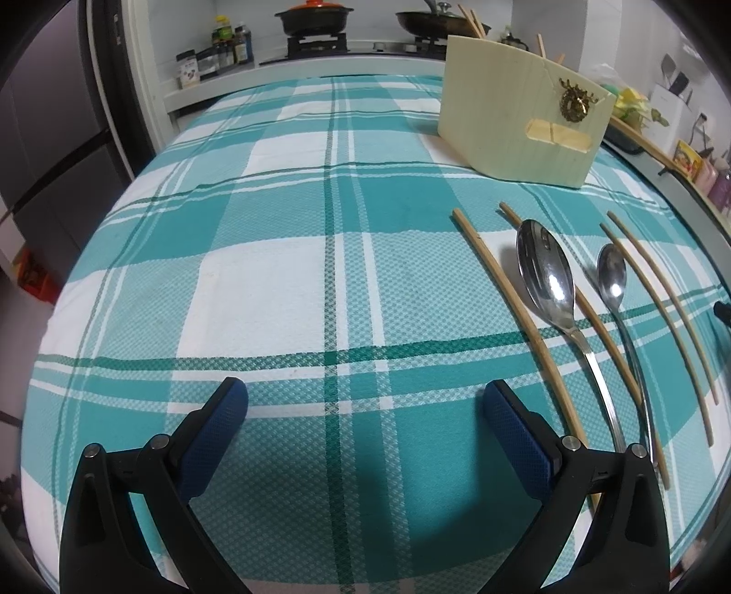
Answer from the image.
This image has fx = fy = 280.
Can you tell if the point at x=214, y=126 is closer to the camera than the point at x=154, y=377?
a. Yes
b. No
Answer: b
Check: the point at x=253, y=135 nearer than 150 mm to camera?
a. No
b. Yes
Answer: a
Checking: how far is the point at x=174, y=357 from my camera right now?
a. 116 mm
b. 350 mm
c. 67 mm
d. 201 mm
Answer: a
what depth is the point at x=516, y=188 at
a. 49 mm
b. 24 mm
c. 100 mm
d. 207 mm
Answer: d
is the point at x=281, y=283 behind the point at x=455, y=490 depth-wise
a. No
b. Yes
Answer: b
How far is the point at x=253, y=135 from the point at x=516, y=188?
a. 637 mm
b. 295 mm
c. 137 mm
d. 1375 mm
Answer: b
